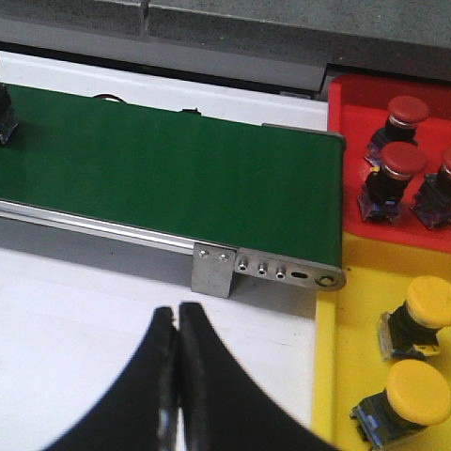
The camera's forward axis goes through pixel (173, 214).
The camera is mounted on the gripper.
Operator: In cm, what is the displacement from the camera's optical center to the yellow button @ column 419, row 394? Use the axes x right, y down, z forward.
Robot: 14.2, 10.4, 27.0
